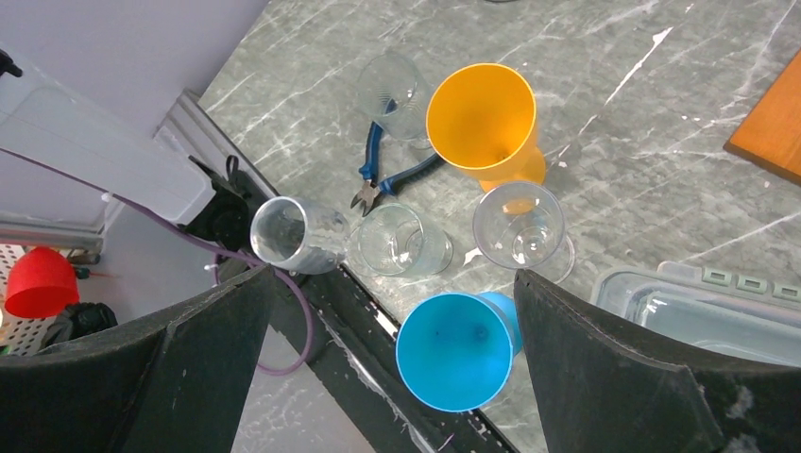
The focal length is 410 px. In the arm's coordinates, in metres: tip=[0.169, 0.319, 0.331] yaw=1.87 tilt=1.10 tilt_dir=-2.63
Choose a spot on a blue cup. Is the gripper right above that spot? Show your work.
Blue cup: at (460, 343)
Where the gripper would land: (497, 289)
Offset right in the image ≈ -0.046 m
Offset up in the image ≈ -0.048 m
Image right, in the arm's axes = (cos(yaw), sin(yaw)) = (cos(1.87), sin(1.87)) = (-0.295, 0.956)
Image up, in the arm's axes = (-sin(yaw), cos(yaw)) = (-0.956, -0.295)
Move = offset right * image right + offset up * image up = -0.046 * (-0.295, 0.956) + (-0.048) * (-0.956, -0.295) = (0.059, -0.030) m
New position = tip + move = (0.169, 0.319) + (0.059, -0.030) = (0.228, 0.289) m
Length of the move = sqrt(0.059^2 + (-0.030)^2) = 0.066 m
Lined up (within 0.02 m)? 0.066 >= 0.02, so no
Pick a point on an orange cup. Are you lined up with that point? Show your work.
Orange cup: at (482, 108)
Where the gripper would land: (497, 289)
Offset right in the image ≈ -0.007 m
Offset up in the image ≈ 0.157 m
Image right, in the arm's axes = (cos(yaw), sin(yaw)) = (cos(1.87), sin(1.87)) = (-0.295, 0.956)
Image up, in the arm's axes = (-sin(yaw), cos(yaw)) = (-0.956, -0.295)
Move = offset right * image right + offset up * image up = -0.007 * (-0.295, 0.956) + 0.157 * (-0.956, -0.295) = (-0.148, -0.053) m
New position = tip + move = (0.169, 0.319) + (-0.148, -0.053) = (0.021, 0.266) m
Length of the move = sqrt((-0.148)^2 + (-0.053)^2) = 0.157 m
Lined up (within 0.02 m)? 0.157 >= 0.02, so no
